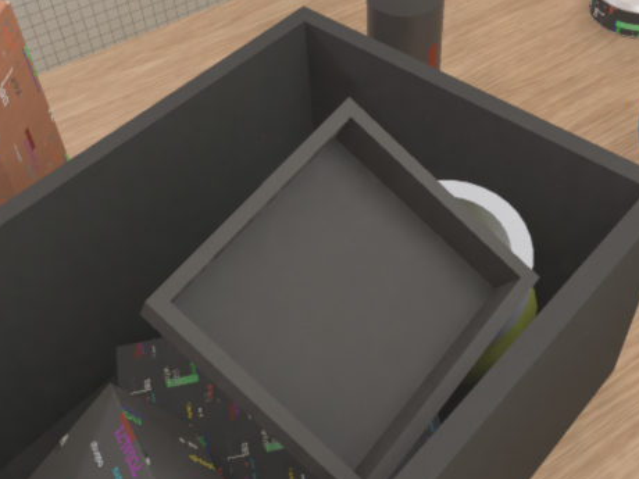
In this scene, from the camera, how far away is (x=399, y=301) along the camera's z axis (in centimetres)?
40.7

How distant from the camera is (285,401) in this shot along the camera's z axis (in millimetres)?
380

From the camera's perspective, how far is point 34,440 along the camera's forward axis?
0.532m

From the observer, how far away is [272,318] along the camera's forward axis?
38.8 centimetres

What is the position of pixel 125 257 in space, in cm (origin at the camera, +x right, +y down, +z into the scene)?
(-11.7, 1.1, 51.3)

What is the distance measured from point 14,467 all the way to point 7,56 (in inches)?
10.06

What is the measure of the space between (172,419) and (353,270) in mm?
136

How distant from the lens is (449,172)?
52.2cm

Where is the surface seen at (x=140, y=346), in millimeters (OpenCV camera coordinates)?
(-110, 66, 523)

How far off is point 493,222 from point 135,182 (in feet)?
0.671

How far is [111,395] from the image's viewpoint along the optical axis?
0.428 m

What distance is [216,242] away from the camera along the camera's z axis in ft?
1.189

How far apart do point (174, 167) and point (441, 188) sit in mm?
181

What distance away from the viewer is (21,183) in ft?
1.848
